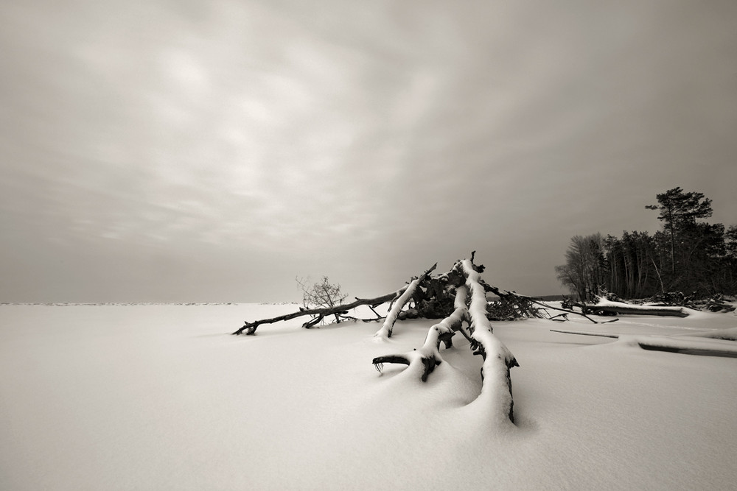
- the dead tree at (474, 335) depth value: 10.8 feet
